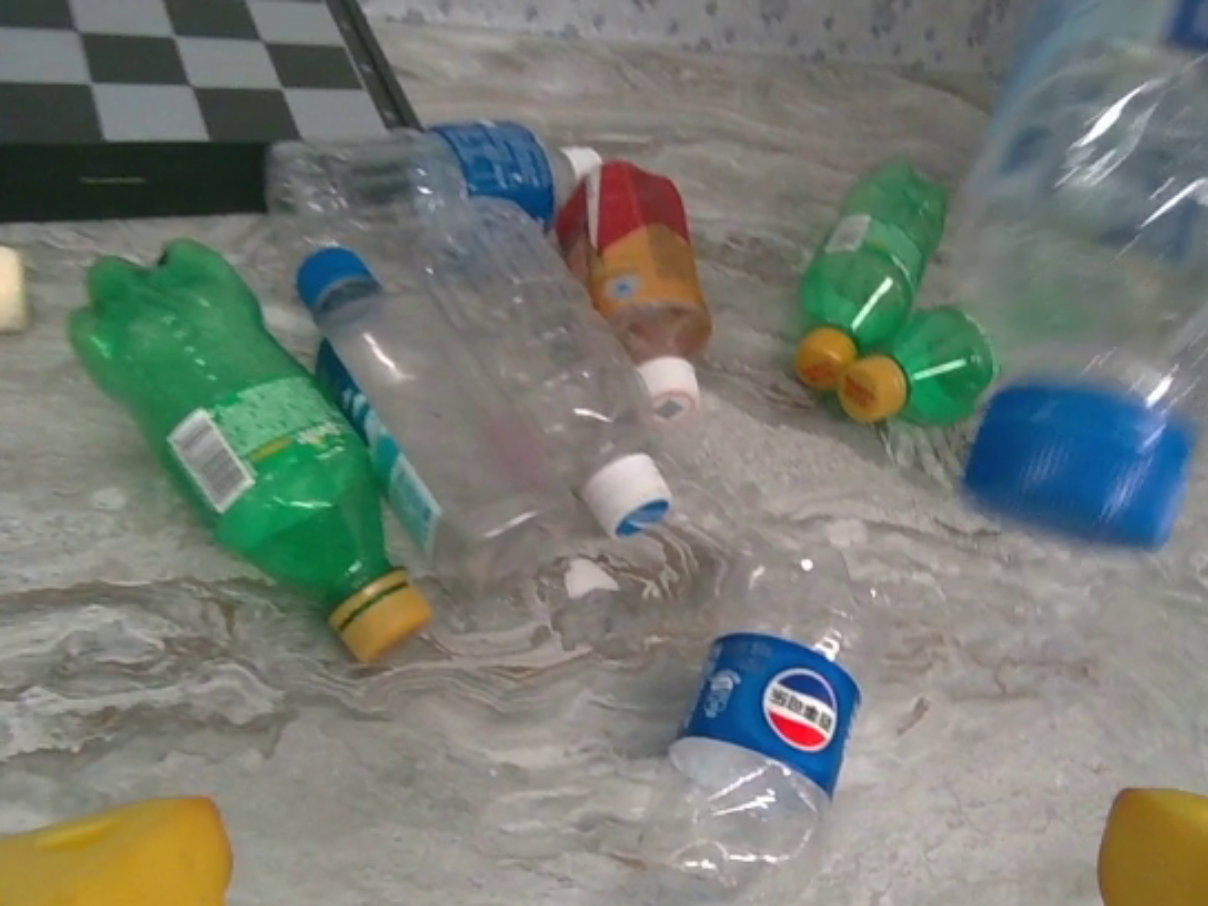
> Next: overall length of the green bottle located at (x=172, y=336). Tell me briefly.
Somewhere around 161 millimetres.
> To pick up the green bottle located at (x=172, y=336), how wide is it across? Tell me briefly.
About 55 millimetres across.
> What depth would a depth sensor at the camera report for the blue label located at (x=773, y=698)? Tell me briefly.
Approximately 282 millimetres.
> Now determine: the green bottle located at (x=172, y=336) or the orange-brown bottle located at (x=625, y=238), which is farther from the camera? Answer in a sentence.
My answer is the orange-brown bottle.
